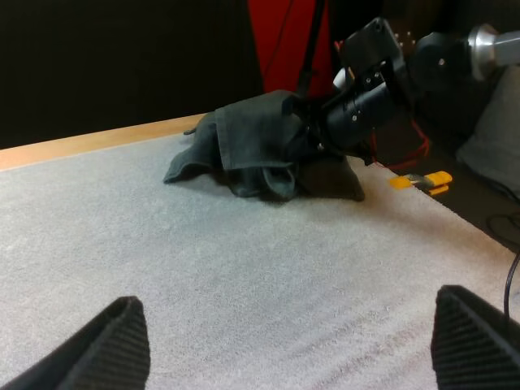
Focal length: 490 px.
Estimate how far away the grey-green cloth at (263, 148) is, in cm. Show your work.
Actual span ≈ 15.1 cm
Edge pixels: (263, 196), (265, 94)
Span in the image = √((265 − 263)² + (196 − 94)²) = 102 px
Depth = focal length × actual span / span in the image = 490 × 15.1 / 102 = 72.5 cm
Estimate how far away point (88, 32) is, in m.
0.999
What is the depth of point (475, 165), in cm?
142.2
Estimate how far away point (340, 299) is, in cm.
58.5
